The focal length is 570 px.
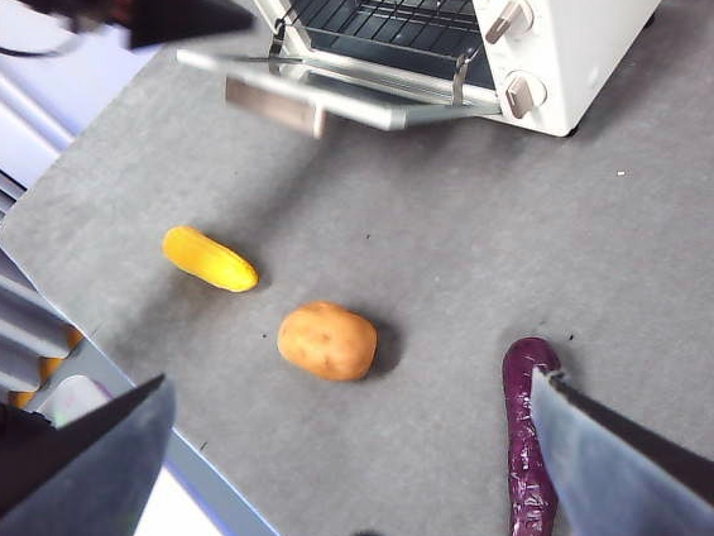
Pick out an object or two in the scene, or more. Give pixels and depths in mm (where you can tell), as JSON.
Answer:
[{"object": "wire rack", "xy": [383, 8]}, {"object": "yellow corn cob", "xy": [209, 257], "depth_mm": 578}, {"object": "eggplant", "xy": [530, 463], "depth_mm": 368}]

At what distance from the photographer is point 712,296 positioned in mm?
410

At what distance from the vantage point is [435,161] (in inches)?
22.48

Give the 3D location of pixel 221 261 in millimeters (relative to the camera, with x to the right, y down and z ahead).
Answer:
(-135, -7, 569)

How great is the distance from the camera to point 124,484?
0.339 feet

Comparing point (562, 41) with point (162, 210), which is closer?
point (562, 41)

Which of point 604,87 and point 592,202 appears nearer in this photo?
point 592,202

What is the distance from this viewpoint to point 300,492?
45.6 cm

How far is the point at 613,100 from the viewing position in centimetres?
52.6

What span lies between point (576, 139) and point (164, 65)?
623 millimetres

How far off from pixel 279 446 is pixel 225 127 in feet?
1.402

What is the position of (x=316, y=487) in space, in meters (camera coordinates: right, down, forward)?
(-0.032, 0.175, 0.453)

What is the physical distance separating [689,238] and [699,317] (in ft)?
0.219

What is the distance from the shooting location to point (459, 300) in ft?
1.594

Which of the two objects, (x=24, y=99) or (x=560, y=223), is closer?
(x=560, y=223)

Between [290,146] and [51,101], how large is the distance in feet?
3.324

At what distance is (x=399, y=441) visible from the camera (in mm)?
446

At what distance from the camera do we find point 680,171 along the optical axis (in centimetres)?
46.6
